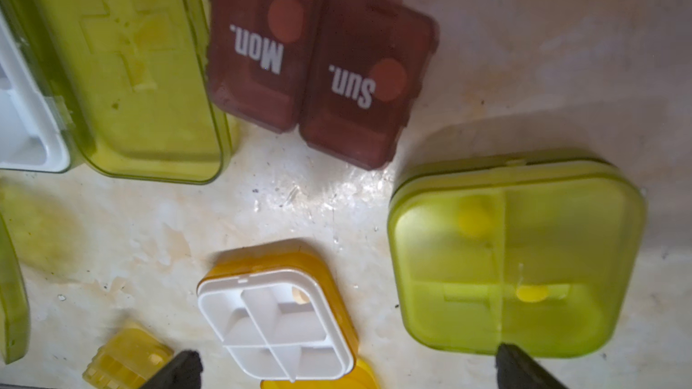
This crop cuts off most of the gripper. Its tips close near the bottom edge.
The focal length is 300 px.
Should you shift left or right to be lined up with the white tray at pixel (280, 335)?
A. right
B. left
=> B
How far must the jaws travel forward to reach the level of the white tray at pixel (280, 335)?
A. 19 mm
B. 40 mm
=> B
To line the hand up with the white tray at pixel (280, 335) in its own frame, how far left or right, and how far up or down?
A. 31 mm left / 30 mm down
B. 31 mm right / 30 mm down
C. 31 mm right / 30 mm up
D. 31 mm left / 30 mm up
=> A
